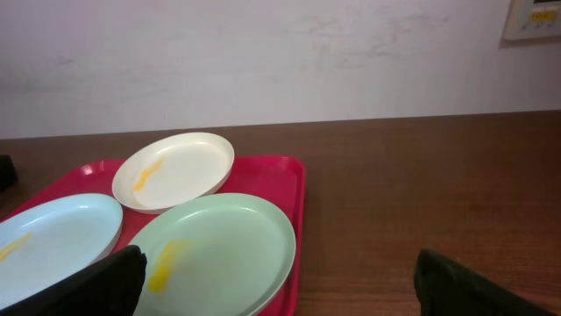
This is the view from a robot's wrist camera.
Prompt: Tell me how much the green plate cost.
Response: I can't tell the green plate's price from a photo.

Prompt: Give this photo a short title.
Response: Three plates on a red tray

Prompt: Along the gripper's forward direction, how far do the fingertips have left to the white plate at (175, 171)? Answer in a sentence.
Response: The approach depth from the fingertips to the white plate at (175, 171) is about 34.1 cm.

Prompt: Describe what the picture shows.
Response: Three pale plates with yellow marks sit on a red tray on a dark brown wooden table against a white wall, with dark gripper fingers at the bottom edge.

